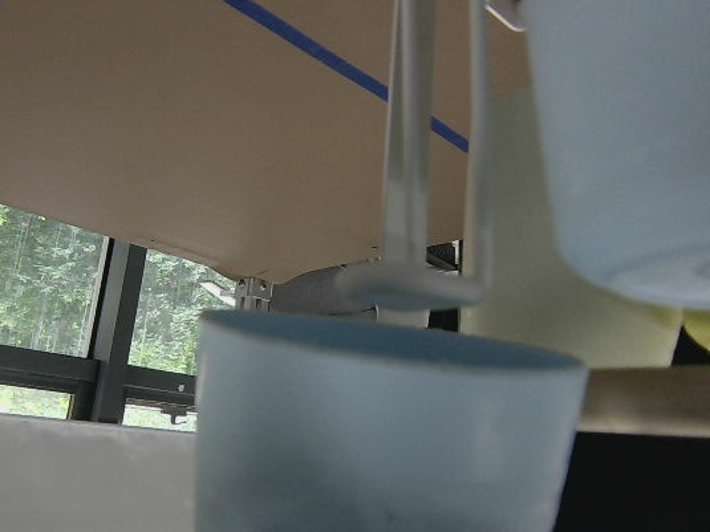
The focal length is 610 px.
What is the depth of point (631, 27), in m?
0.070
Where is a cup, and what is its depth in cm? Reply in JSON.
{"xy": [378, 459], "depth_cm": 8.8}
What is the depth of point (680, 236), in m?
0.070
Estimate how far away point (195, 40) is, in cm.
30.0
